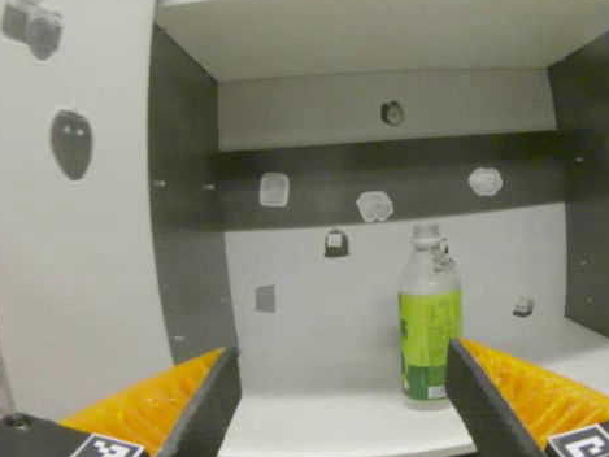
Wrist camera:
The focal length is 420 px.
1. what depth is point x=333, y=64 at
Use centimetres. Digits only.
45.4
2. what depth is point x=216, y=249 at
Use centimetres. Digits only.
47.4
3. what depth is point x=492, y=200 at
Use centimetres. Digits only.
49.6
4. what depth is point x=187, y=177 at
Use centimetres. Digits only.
38.7
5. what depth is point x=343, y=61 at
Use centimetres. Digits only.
45.0
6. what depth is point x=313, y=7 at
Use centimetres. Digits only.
30.2
